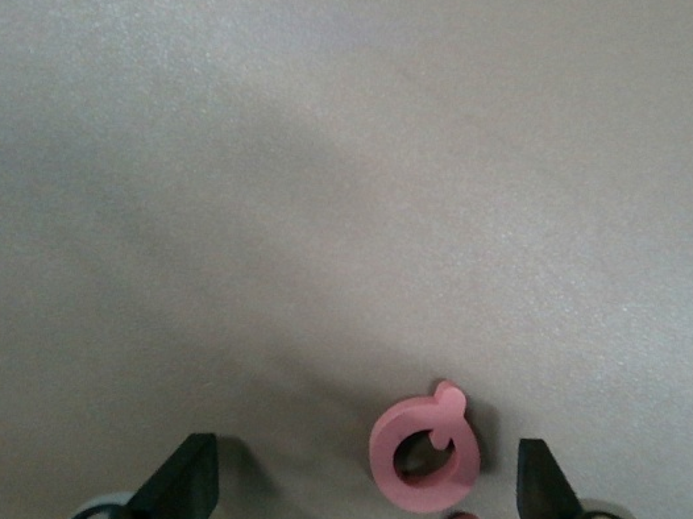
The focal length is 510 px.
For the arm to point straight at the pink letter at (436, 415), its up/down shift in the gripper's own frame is 2.3 cm up.
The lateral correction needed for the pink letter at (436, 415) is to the right.
